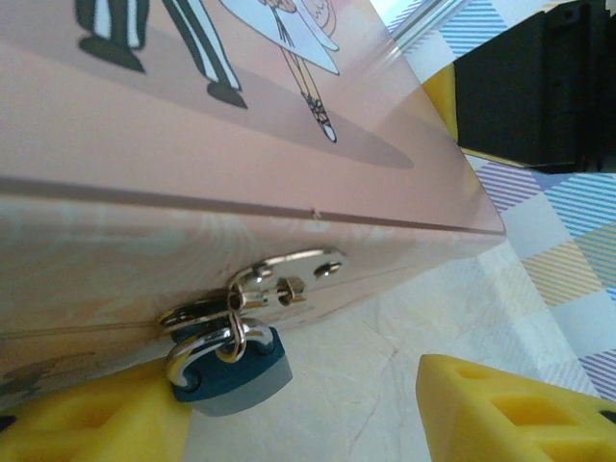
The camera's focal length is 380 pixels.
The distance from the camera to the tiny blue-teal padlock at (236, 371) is 3.0 in.
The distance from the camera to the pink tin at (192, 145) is 1.8 in.
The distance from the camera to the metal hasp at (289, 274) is 2.8 in.
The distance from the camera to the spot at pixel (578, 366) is 21.1 in.
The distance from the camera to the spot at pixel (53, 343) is 2.3 in.
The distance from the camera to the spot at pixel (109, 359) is 3.1 in.
